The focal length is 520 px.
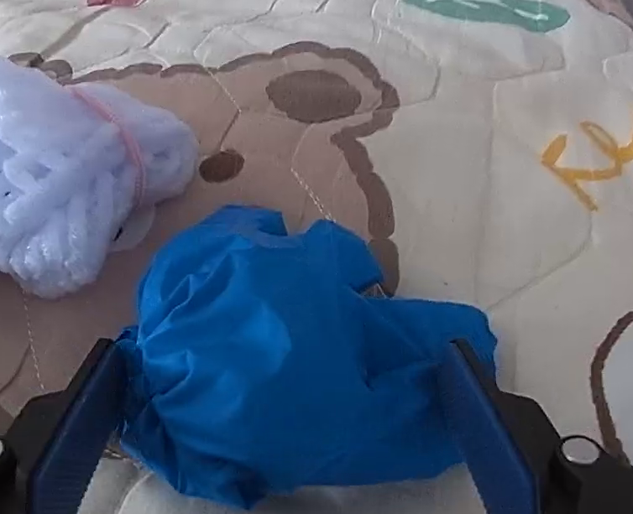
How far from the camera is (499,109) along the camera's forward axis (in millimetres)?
211

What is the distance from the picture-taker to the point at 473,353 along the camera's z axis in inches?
4.29

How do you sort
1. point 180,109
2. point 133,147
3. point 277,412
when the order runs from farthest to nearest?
1. point 180,109
2. point 133,147
3. point 277,412

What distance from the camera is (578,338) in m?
0.144

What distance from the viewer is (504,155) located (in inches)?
7.58

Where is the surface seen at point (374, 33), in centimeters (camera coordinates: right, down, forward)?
(3.1, -11.4, 24.6)

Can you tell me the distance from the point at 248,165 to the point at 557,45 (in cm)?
20.0

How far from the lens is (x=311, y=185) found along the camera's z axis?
174mm

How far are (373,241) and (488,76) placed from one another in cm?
12.3

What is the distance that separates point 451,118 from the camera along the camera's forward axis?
20.4 cm

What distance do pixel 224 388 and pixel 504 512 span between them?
57 millimetres

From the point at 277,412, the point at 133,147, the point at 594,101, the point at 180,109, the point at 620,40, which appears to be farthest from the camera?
the point at 620,40

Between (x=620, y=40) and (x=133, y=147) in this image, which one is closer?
(x=133, y=147)

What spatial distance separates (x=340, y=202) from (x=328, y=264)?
0.054 m

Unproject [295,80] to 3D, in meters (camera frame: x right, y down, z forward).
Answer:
(-0.008, -0.076, 0.215)

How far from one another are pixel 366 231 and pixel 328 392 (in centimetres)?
7.4

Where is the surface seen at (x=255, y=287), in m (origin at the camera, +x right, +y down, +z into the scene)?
(-0.013, 0.006, 0.106)

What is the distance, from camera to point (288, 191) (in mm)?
172

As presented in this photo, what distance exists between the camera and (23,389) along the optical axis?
0.124 meters

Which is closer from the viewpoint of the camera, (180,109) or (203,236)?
(203,236)

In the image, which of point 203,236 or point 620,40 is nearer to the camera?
point 203,236

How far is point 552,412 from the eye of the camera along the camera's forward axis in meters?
0.129
